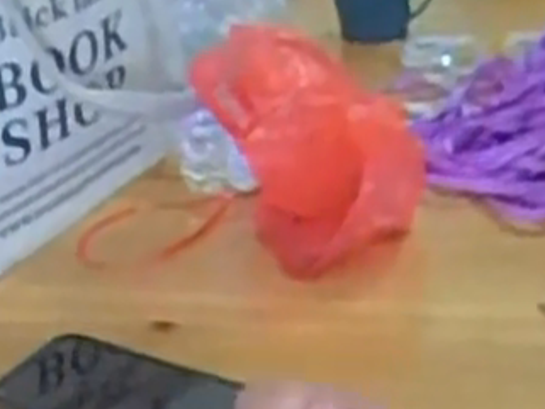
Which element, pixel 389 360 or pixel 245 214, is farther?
pixel 245 214

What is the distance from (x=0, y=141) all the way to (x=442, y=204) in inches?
12.14

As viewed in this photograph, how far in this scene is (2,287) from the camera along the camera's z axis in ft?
2.707

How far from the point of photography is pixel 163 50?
92.1 cm

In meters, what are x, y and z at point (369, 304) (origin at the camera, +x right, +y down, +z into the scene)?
(0.060, 0.062, 0.755)

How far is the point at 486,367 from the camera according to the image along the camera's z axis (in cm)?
69.6

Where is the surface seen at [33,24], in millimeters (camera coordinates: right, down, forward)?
(-158, -119, 808)

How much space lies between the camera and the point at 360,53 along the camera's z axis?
42.76 inches

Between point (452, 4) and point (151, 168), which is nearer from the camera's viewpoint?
point (151, 168)

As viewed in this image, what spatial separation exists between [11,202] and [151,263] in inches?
4.47

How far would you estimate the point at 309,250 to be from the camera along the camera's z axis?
812 mm

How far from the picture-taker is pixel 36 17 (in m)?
0.811

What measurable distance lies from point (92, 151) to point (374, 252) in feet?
0.759

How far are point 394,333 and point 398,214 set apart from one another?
0.107 meters

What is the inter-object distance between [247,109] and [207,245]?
0.336 feet

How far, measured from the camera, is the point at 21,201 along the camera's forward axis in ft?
2.838

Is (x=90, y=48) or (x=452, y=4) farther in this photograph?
(x=452, y=4)

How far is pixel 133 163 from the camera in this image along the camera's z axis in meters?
0.955

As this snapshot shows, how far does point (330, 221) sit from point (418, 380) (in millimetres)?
164

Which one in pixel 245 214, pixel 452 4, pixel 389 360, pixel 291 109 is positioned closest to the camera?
pixel 389 360

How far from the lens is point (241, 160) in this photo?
908mm

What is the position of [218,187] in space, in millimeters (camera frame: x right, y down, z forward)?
(-41, -13, 921)

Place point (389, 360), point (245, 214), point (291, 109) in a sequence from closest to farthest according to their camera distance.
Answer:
point (389, 360)
point (291, 109)
point (245, 214)
